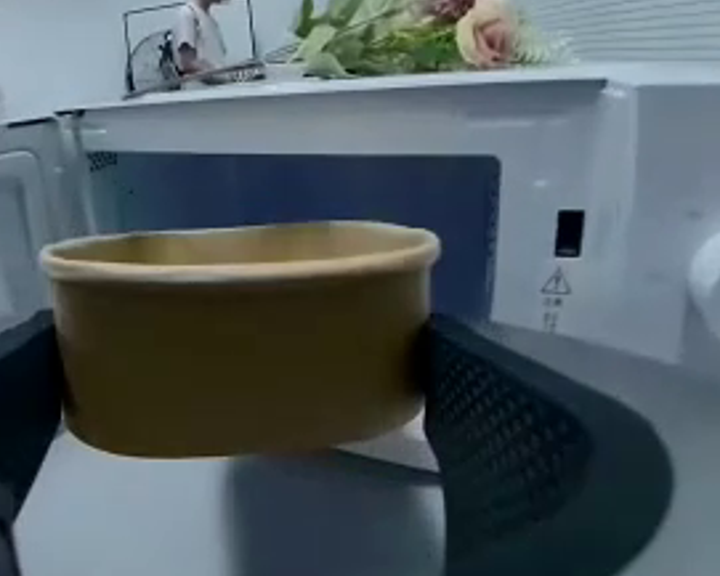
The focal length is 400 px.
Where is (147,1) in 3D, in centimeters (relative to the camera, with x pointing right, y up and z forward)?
(-207.9, 283.9, 294.4)

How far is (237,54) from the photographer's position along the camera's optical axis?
339.4 centimetres

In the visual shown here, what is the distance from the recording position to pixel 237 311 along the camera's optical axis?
0.239 ft

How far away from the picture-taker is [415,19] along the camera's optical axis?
280 millimetres

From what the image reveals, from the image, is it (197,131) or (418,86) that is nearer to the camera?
(418,86)

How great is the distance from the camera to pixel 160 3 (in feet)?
9.83

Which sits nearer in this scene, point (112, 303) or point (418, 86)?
point (112, 303)

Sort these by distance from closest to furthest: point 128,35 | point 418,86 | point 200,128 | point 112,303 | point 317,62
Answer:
point 112,303 < point 418,86 < point 200,128 < point 317,62 < point 128,35

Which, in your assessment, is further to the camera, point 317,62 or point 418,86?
point 317,62

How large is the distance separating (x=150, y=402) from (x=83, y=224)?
291mm

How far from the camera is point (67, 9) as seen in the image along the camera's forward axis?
2.75m

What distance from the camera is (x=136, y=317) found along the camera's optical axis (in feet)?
0.23

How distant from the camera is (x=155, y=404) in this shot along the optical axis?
0.08 metres

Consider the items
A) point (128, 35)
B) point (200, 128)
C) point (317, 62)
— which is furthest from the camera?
point (128, 35)

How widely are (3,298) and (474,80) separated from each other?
35.2 cm

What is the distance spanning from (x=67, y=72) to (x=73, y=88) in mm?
197

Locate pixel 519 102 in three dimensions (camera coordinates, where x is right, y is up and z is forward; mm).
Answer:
(80, 82, 181)

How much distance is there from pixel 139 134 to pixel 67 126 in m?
0.08

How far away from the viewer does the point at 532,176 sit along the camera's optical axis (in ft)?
0.66

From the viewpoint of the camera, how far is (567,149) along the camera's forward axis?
19.0 cm

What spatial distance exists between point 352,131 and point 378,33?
0.477ft

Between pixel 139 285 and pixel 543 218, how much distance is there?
20.1cm

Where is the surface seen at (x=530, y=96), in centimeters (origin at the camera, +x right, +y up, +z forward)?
(8.5, 8.3, 17.9)
